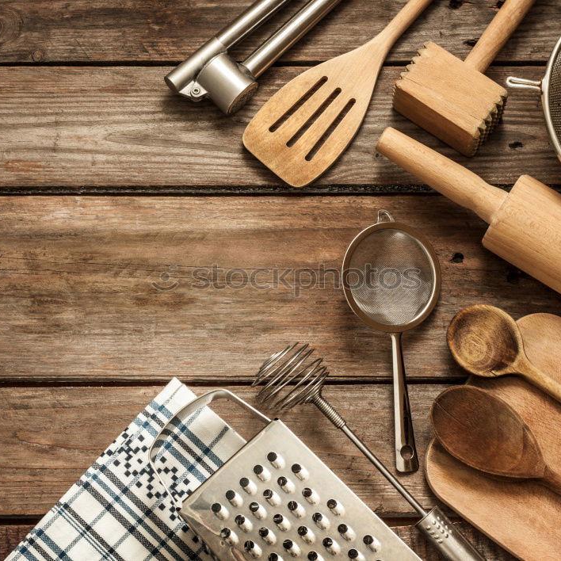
Set the gripper width for the small fine mesh strainer at (394, 303): how wide is it in cm?

Something like 6.5 centimetres.

How much jaw opening does the wooden spoon bowl at (486, 433) require in cm?

Somewhere near 5.1 centimetres.

Which item takes up more length in the real world, the small fine mesh strainer at (394, 303) or the stainless steel handle at (402, 414)?

The small fine mesh strainer.

Looking at the sieve metal rim at (433, 265), how wide is it in cm?

Around 7.4 centimetres across.

Compute the real length of the wooden spoon bowl at (486, 433). I need it in cm.

Somewhere around 9.4 centimetres.

What's the depth of the small fine mesh strainer at (394, 303) in this frame in cm?

Depth: 63.0 centimetres.

